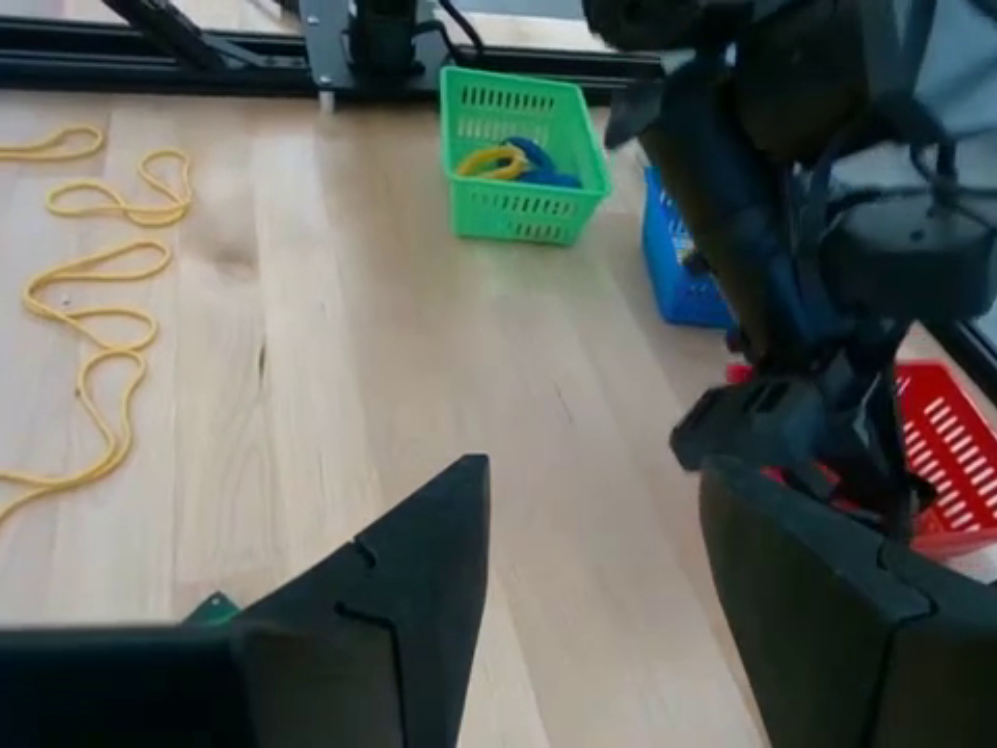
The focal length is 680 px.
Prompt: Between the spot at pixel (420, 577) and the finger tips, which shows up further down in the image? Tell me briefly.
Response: In the image, the spot at pixel (420, 577) appears further down.

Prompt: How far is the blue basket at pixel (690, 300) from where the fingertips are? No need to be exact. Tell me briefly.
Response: My estimate: 14 inches.

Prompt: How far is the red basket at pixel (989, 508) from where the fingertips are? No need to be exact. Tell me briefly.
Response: My estimate: 14 inches.

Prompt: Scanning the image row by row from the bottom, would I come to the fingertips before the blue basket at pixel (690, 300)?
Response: Yes.

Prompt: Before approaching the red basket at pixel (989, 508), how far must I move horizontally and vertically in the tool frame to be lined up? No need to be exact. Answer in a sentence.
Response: You'd move 9 inches to the right and 6 inches down.

